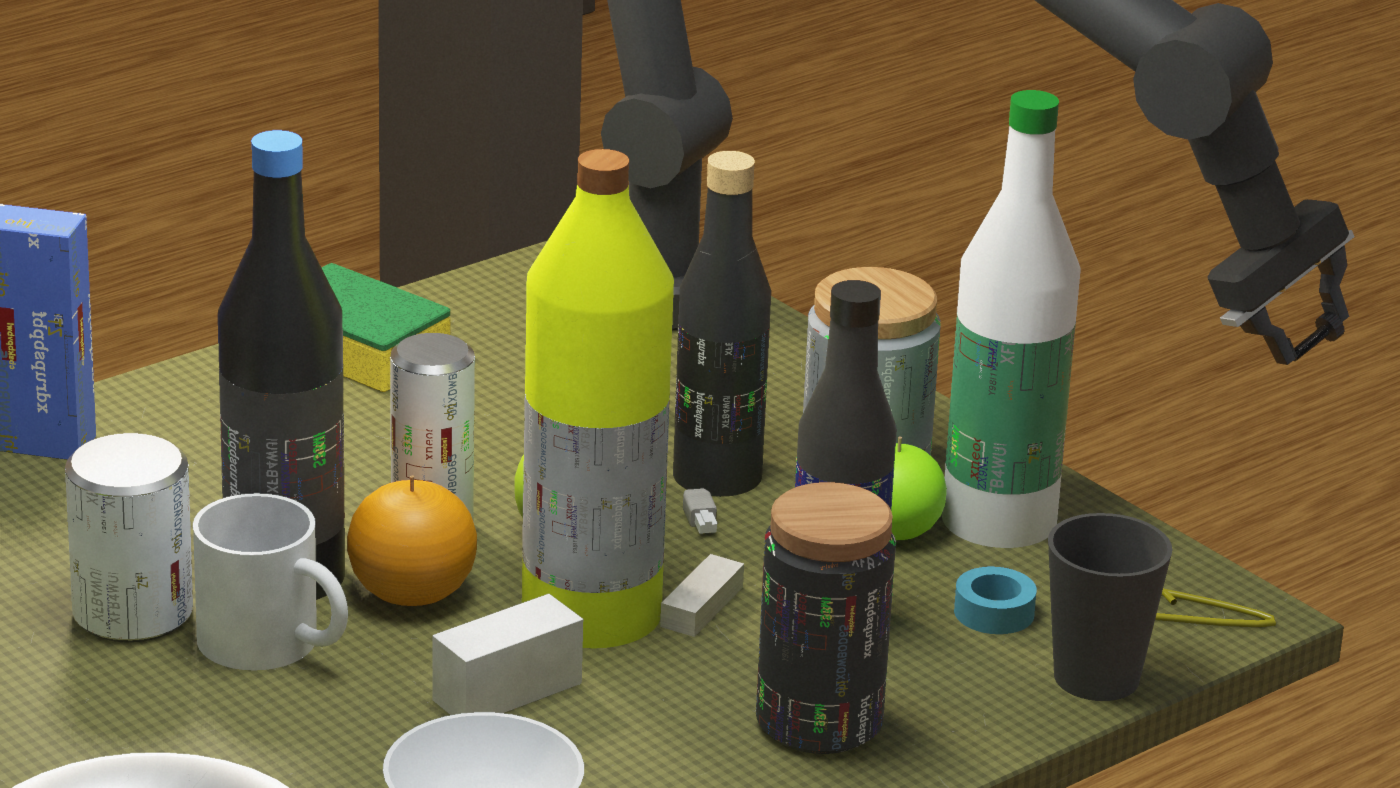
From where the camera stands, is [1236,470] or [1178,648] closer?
[1178,648]

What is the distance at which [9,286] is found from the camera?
2.45 m

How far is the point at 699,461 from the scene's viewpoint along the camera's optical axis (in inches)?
97.85

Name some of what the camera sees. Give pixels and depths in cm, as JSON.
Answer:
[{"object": "jar", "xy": [825, 618], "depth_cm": 217.8}, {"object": "bottle", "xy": [1013, 348], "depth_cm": 238.0}]

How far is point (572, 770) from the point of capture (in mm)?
2160

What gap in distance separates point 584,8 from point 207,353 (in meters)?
2.77

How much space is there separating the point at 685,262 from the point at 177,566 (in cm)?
54.3

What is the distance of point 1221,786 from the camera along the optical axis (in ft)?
12.14

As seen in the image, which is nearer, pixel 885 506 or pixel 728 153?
pixel 885 506

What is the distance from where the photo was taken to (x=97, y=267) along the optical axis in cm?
461.0

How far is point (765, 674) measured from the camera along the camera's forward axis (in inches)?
87.47

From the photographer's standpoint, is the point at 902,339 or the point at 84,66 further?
the point at 84,66

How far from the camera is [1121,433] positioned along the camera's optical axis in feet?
14.21

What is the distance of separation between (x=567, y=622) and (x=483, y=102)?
1.75 m

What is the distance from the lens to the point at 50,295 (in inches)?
96.44

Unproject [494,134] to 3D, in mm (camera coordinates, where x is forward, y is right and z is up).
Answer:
(3956, -216, 273)

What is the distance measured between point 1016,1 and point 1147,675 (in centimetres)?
324.7

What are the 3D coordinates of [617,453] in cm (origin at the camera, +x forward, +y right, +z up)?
(226.1, -5.0, -3.6)
